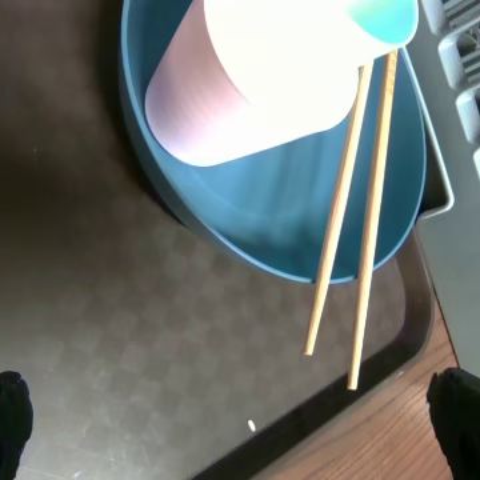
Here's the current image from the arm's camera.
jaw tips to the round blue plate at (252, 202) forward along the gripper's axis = 165 mm
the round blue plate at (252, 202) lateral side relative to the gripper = right
